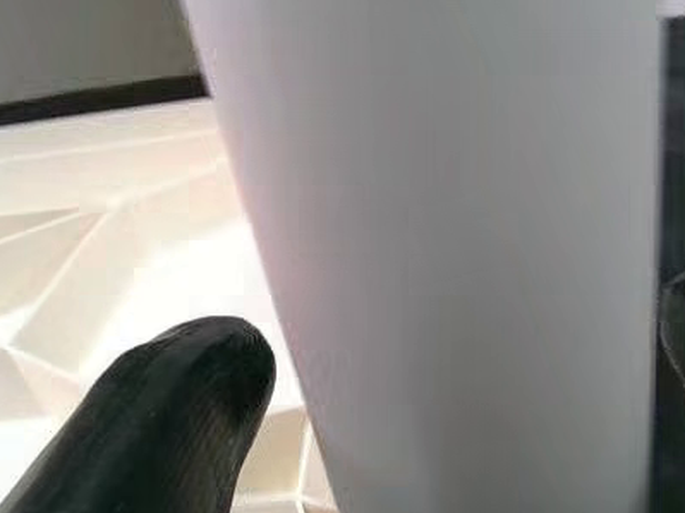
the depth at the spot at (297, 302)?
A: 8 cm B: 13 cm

A

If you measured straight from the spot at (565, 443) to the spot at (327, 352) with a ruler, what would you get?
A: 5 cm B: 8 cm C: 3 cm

C

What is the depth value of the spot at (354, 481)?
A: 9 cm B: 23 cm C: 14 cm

A

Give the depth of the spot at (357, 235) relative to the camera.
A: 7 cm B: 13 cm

A

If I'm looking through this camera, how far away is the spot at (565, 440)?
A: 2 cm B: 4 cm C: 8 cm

C

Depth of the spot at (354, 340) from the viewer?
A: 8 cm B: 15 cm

A

